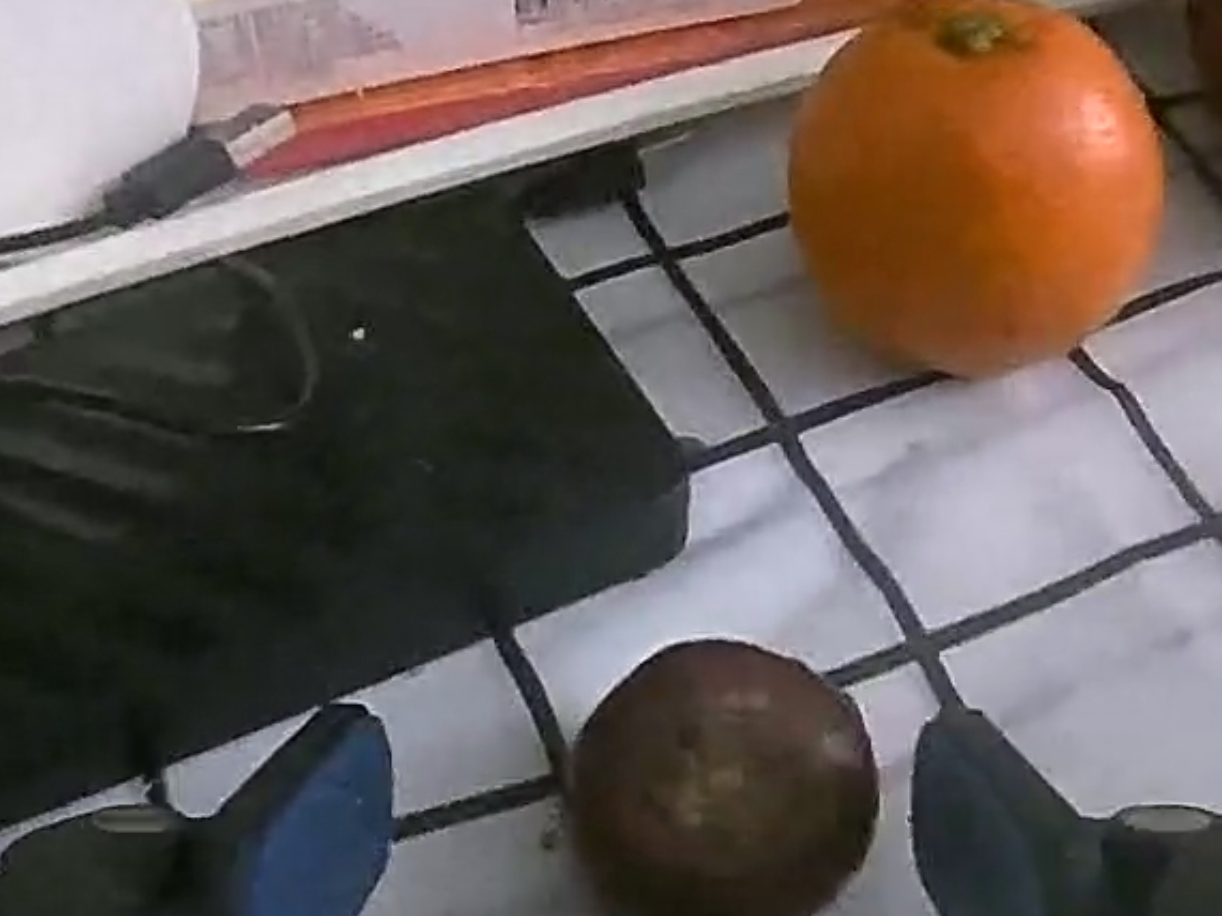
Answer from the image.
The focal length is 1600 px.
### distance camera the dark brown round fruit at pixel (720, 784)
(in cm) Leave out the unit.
15.7

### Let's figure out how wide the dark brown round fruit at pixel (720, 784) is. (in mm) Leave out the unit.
33

